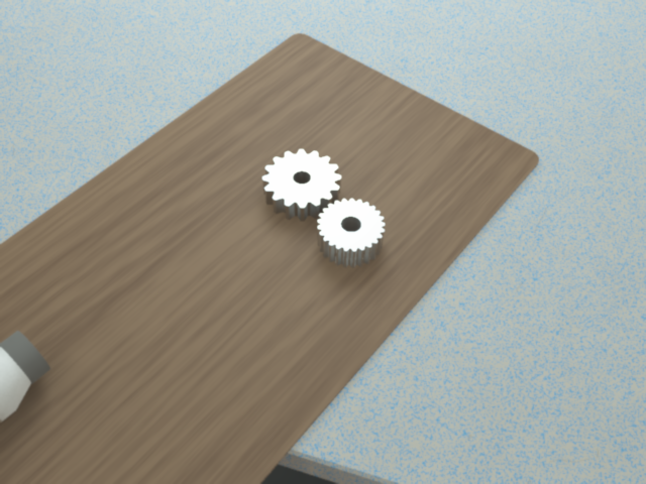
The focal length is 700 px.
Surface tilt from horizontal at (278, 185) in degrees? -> 0 degrees
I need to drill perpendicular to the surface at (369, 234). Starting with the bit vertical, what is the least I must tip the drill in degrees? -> 0 degrees
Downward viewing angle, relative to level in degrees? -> 52 degrees
